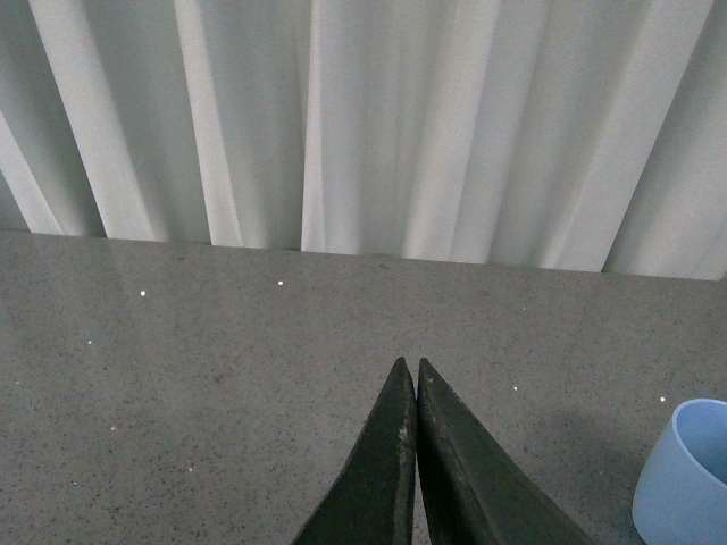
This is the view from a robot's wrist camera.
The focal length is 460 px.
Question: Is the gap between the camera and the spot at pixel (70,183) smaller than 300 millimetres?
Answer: No.

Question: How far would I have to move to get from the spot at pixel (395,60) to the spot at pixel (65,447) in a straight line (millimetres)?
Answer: Around 494 millimetres.

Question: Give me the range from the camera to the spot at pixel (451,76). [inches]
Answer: Around 19.3 inches.

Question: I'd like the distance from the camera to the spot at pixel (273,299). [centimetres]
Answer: Around 55.5 centimetres.

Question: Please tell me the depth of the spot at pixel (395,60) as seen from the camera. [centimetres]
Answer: Around 50.2 centimetres.

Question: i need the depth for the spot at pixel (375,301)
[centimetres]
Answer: Around 56.0 centimetres.

